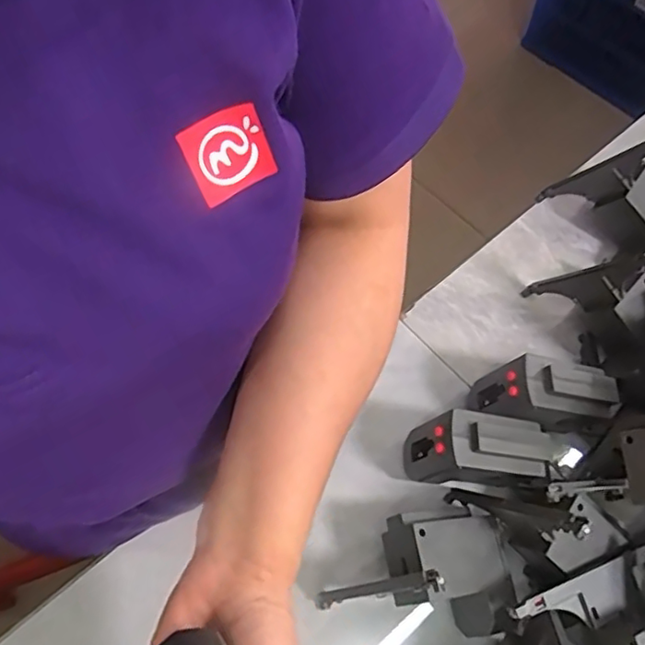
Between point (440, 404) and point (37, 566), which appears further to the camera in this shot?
point (37, 566)

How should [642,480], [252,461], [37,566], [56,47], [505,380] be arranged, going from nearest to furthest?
[56,47]
[252,461]
[642,480]
[505,380]
[37,566]

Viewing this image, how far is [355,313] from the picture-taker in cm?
30.8

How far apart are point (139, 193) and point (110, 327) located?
0.171ft

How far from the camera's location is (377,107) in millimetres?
260

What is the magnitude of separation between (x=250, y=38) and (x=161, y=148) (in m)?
0.044

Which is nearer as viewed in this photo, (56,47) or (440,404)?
(56,47)

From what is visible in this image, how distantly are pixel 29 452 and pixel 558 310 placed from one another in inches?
17.68

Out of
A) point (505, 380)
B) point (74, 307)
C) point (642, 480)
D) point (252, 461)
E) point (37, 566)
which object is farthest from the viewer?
point (37, 566)

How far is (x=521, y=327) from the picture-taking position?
20.93 inches

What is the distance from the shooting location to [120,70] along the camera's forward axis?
173 mm

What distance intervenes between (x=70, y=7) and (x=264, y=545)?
9.41 inches

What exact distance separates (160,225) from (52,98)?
5.0 centimetres

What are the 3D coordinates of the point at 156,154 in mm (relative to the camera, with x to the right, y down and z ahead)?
(-53, -54, 189)

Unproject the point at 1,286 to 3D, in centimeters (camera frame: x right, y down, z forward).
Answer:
(-10.1, -1.1, 18.8)

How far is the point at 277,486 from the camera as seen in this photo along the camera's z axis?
0.300 metres

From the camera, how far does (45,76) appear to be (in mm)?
164

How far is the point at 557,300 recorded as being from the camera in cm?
53.6

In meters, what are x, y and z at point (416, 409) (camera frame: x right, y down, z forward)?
(0.079, 0.073, 0.501)

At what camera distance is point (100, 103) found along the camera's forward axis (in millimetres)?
175

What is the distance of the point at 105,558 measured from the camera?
1.453 ft

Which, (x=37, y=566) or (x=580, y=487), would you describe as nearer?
(x=580, y=487)

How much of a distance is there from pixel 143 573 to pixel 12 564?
0.847 metres
